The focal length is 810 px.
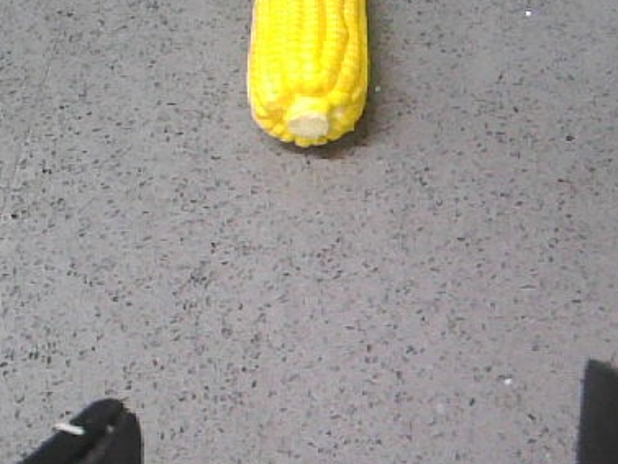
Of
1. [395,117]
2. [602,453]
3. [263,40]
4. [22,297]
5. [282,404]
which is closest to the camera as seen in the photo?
[602,453]

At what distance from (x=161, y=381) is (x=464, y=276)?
11.9 cm

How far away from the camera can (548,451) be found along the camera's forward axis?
0.27 m

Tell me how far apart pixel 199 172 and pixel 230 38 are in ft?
0.27

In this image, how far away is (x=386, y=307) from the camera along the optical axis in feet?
0.99

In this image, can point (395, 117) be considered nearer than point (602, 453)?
No

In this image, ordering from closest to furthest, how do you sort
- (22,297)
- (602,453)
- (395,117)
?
1. (602,453)
2. (22,297)
3. (395,117)

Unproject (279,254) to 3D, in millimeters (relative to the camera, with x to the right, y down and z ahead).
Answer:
(-12, 9, 317)

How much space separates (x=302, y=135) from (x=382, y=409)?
0.379 feet

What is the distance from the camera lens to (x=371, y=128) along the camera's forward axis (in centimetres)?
35.3

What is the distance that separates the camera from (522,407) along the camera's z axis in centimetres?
27.5

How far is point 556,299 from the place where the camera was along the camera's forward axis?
0.30m

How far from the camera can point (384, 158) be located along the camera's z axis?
34.3cm

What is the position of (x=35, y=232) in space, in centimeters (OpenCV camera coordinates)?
(-10.9, 0.0, 33.0)

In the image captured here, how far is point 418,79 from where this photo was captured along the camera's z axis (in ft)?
1.21

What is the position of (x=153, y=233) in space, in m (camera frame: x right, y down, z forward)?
(-0.062, 0.001, 0.327)

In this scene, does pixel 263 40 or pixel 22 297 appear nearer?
pixel 22 297

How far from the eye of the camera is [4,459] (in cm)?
27.7

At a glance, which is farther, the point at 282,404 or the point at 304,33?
the point at 304,33

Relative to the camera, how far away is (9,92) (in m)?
0.38

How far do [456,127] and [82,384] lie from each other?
185mm

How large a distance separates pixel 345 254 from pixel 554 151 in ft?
0.34

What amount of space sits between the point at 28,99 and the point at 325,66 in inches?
5.64
